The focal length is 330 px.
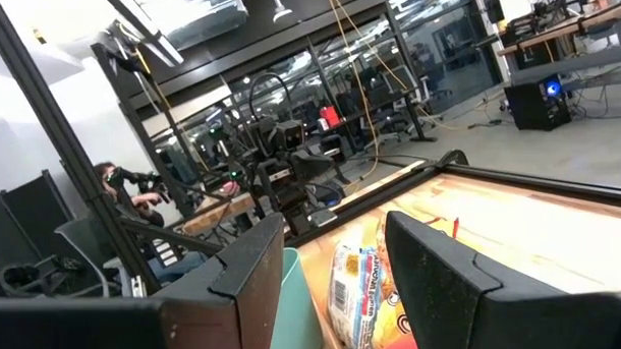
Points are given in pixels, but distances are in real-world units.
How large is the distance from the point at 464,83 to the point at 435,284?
529.0 cm

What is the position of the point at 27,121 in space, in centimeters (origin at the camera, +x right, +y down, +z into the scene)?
(-273.2, -51.1, 317.9)

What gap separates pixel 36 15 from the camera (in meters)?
2.98

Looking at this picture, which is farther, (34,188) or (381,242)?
(34,188)

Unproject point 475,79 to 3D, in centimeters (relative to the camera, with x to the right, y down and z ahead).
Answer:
(237.2, -135.8, 473.3)

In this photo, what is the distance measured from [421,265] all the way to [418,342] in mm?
21

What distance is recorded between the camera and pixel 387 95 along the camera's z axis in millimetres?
4385

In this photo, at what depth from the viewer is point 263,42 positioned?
13.303 ft

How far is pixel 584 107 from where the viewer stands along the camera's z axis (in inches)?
123.72

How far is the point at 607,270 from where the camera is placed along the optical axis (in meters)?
0.34

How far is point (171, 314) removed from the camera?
36 mm

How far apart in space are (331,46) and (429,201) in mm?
3898

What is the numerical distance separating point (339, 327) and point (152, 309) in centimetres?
37.1

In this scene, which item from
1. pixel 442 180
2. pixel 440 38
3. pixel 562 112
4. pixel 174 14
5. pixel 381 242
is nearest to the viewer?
pixel 381 242

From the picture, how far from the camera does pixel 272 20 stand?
159.64 inches

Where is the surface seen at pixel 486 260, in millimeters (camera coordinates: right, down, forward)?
(38, 19, 71)

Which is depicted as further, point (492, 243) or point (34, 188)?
point (34, 188)

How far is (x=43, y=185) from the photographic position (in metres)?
3.08

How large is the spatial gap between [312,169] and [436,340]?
522mm

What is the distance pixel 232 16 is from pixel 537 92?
3.34 meters

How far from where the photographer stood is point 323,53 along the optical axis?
13.783ft

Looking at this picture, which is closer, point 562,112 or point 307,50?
point 562,112

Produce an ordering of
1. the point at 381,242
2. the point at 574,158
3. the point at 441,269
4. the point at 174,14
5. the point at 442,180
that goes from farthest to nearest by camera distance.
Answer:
the point at 174,14 > the point at 574,158 > the point at 442,180 > the point at 381,242 > the point at 441,269
